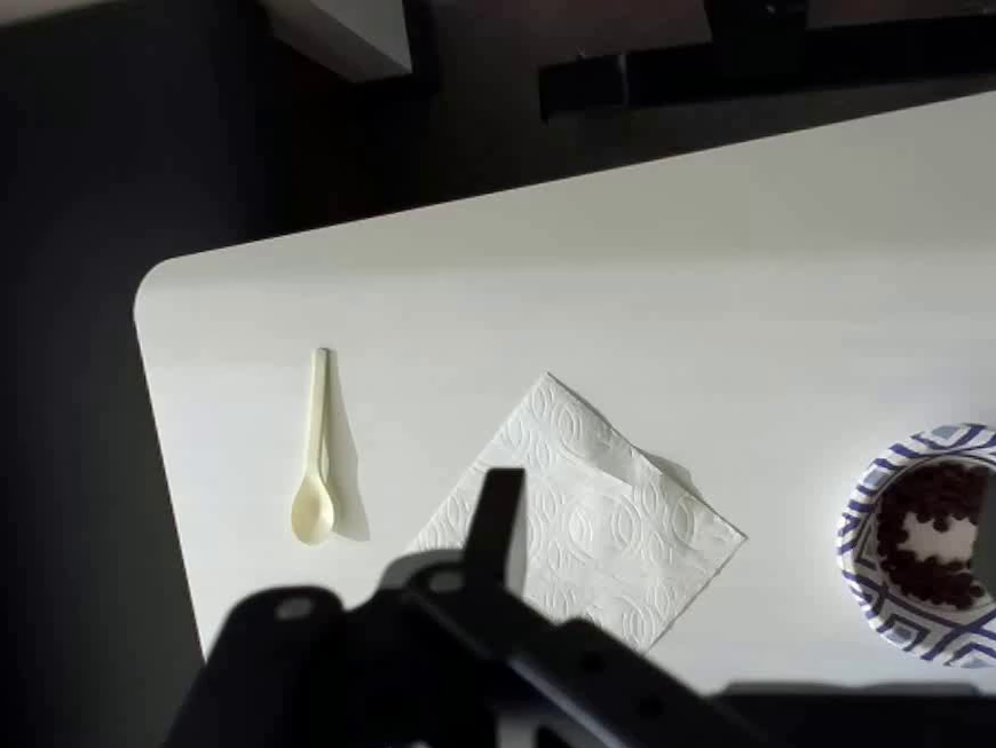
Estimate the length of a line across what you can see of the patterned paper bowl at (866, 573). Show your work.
Physical size: about 14.8 cm
Edge pixels: (912, 654), (995, 429)
Size in pixels = sqrt((995 - 912)^2 + (654 - 429)^2) = 240 px
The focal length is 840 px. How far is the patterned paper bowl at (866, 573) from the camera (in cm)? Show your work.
Depth = focal length * physical size / size in pixels = 840 * 14.8 / 240 = 51.8 cm
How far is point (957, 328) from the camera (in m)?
0.53
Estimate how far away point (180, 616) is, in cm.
97.1
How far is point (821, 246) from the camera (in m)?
0.54
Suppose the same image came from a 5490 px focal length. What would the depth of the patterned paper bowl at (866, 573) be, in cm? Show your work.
Depth = focal length * physical size / size in pixels = 5490 * 14.8 / 240 = 338.6 cm
